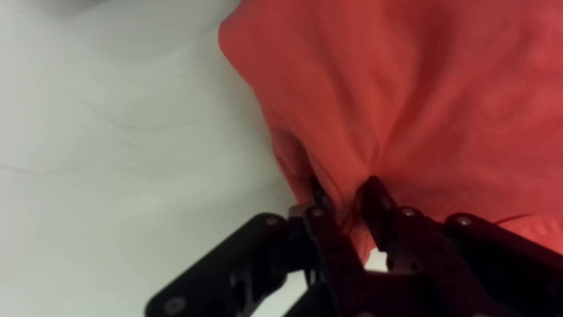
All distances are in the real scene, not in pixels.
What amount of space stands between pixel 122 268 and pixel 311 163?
126 millimetres

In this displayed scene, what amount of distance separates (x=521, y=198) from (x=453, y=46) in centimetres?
8.7

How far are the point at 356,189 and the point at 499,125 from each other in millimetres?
82

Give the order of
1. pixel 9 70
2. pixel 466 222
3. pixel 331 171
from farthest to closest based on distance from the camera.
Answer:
1. pixel 9 70
2. pixel 331 171
3. pixel 466 222

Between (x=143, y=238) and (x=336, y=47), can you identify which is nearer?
(x=336, y=47)

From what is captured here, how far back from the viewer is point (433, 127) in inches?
6.40

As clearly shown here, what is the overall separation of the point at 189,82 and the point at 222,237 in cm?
8.8

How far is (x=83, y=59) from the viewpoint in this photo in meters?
0.171

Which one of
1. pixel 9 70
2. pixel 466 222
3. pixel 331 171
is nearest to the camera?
pixel 466 222

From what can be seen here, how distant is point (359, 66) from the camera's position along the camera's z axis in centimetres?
15.3

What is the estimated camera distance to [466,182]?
163 millimetres

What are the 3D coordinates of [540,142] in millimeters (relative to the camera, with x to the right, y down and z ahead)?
(133, -9, 168)

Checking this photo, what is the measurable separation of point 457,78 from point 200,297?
15.2 cm

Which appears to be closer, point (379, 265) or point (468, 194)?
point (468, 194)

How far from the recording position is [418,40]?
6.29 inches

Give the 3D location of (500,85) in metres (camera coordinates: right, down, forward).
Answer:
(0.109, -0.037, 0.162)

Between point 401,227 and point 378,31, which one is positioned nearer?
point 401,227

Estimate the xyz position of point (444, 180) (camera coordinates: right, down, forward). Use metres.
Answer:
(0.082, 0.010, 0.163)

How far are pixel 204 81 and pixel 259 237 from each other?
100mm

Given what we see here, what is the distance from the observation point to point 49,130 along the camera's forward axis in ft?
0.574

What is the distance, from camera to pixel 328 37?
150mm

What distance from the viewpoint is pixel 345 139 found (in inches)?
6.01

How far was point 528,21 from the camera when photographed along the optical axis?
0.159 metres
